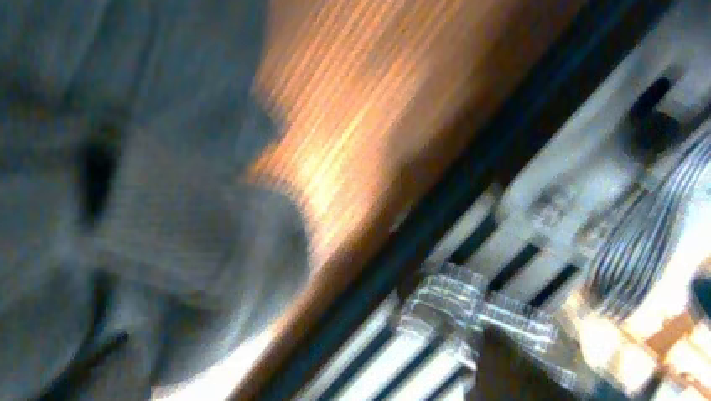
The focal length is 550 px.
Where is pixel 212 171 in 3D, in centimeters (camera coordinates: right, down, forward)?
(-4.0, -0.8, 14.8)

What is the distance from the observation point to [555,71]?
149mm

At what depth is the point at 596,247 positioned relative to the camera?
0.506 ft

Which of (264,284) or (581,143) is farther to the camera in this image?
(264,284)

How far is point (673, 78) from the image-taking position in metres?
0.129

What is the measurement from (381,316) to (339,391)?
3.8 centimetres

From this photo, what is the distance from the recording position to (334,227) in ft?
0.564

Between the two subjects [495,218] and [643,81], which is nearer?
[643,81]

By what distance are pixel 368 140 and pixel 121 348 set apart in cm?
9.1

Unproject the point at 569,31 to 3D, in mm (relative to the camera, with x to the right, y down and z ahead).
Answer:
(57, -46, 148)

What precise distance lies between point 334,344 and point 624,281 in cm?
9.0

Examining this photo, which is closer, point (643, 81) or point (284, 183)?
point (643, 81)

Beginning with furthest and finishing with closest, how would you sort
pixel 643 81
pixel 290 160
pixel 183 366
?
1. pixel 183 366
2. pixel 290 160
3. pixel 643 81

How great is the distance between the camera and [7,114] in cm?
12.6

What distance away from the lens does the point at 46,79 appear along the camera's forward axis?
12.5 centimetres

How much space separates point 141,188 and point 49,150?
0.083ft

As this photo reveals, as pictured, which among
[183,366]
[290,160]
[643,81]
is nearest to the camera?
[643,81]

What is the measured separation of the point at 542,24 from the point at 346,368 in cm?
12.4

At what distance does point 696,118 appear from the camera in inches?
5.31

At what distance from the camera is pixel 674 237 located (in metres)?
0.148

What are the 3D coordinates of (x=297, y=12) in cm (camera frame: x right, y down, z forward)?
(-1.4, -4.6, 12.9)

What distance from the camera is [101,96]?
0.131m

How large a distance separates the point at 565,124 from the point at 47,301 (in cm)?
15.1
